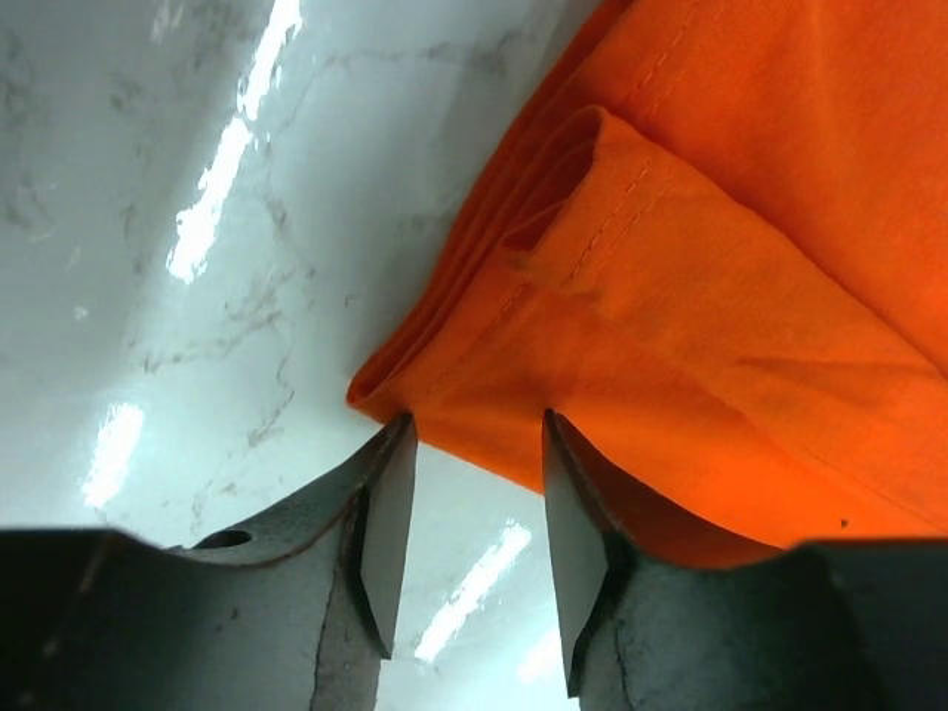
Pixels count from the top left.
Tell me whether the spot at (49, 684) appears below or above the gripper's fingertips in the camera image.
below
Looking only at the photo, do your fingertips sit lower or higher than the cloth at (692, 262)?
lower
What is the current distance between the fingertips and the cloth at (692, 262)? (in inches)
around 2.6 inches
